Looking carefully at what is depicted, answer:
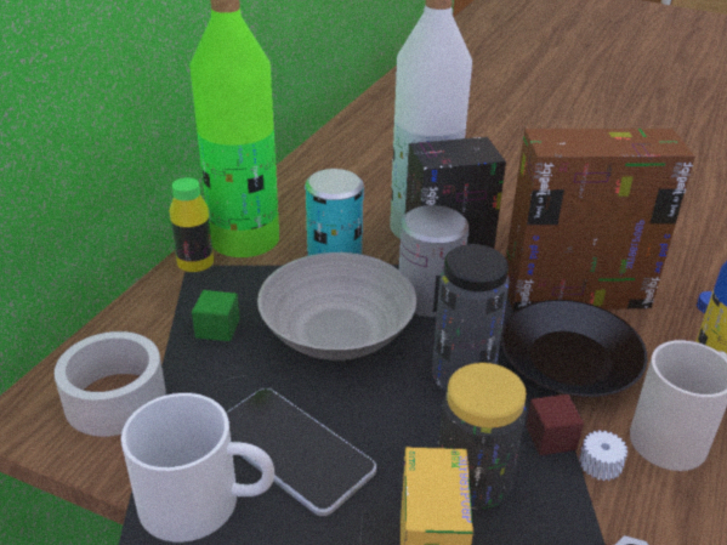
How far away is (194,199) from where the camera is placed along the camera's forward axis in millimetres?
947

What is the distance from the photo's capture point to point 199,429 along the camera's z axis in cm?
72.1

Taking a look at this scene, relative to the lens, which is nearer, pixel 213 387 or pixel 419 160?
pixel 213 387

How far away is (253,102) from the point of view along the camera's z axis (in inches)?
35.72

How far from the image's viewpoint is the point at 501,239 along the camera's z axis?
1062 mm

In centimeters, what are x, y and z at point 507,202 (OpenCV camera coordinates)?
(20.4, -9.9, 114.0)

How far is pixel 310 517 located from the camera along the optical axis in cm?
70.6

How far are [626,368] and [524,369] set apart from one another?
0.111 m

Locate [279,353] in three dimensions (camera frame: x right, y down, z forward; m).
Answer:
(-0.089, 0.087, 0.876)

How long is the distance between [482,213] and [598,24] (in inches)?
39.68

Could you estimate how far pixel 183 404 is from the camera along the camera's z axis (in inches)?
27.77

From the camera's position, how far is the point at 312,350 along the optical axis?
81.5cm

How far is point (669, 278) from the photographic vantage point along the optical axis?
99.8 centimetres

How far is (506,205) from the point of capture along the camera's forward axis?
113.2cm

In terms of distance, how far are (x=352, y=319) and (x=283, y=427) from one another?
7.05 inches

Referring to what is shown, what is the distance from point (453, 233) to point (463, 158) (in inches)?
3.86

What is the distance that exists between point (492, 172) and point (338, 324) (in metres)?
0.244

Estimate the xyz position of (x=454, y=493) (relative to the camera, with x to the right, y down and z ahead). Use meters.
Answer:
(0.068, 0.166, 0.607)

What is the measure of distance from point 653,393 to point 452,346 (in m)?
0.192
